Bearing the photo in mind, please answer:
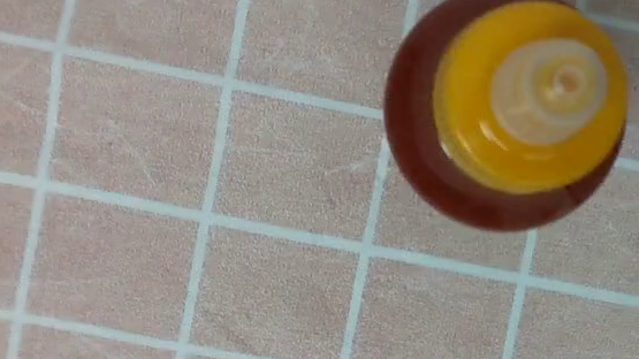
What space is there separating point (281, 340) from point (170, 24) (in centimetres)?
9.9

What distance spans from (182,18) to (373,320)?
105 mm

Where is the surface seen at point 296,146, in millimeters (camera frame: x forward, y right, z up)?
(315, -7, 10)

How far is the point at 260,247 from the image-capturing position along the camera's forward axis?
1.036ft

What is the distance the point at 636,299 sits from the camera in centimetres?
30.7

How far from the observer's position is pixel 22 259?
32.1 centimetres

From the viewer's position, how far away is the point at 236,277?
31.6cm

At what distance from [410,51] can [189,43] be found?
4.48 inches

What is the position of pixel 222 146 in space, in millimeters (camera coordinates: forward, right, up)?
(316, -28, 10)

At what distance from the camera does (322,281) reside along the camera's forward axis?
0.31 metres

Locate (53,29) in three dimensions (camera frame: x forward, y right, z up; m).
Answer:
(0.320, -0.077, 0.043)

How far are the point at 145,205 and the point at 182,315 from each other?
0.04 m

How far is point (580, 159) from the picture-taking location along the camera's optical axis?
0.17 metres

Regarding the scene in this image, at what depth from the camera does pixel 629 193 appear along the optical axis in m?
0.31

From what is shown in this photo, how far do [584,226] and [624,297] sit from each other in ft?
0.08

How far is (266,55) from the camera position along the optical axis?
1.033 ft

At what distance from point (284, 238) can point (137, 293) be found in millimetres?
47

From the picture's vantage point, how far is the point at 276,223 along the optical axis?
1.034 ft
